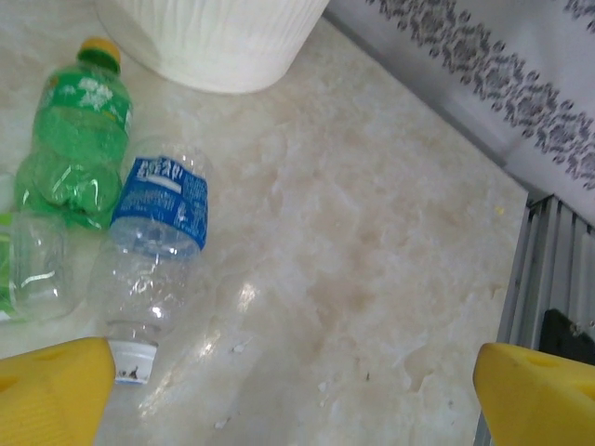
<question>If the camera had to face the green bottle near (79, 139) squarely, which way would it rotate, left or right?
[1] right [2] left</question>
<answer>2</answer>
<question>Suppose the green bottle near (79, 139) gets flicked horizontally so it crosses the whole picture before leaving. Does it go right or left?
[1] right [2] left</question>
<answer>1</answer>
